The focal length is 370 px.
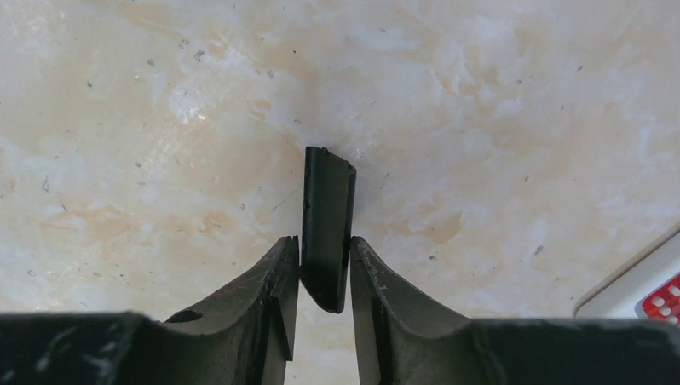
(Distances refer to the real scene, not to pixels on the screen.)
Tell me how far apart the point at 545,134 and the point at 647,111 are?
0.05m

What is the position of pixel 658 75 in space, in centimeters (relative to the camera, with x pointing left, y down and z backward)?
(-14.9, -5.5, -17.4)

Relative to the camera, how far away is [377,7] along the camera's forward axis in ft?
0.48

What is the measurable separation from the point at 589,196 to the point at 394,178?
106 millimetres

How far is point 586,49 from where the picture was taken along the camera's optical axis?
164 mm

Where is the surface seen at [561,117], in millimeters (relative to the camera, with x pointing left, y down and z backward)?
(-105, -35, -175)

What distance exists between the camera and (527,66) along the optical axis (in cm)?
16.3

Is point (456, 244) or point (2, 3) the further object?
point (456, 244)

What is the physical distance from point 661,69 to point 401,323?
0.630 ft

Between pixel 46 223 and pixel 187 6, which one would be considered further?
pixel 46 223

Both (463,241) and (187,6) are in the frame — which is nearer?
(187,6)

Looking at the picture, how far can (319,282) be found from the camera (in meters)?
0.15

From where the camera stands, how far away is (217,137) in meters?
0.16

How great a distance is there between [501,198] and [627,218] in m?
0.08

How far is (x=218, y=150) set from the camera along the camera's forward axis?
6.24 inches

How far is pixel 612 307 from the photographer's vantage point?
0.683 ft

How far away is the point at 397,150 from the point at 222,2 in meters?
0.09

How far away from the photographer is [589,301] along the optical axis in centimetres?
21.8

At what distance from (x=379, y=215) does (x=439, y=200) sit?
3.0 centimetres

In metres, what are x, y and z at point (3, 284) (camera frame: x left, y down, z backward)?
(0.158, 0.043, -0.167)

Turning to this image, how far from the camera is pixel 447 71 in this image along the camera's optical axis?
159 millimetres
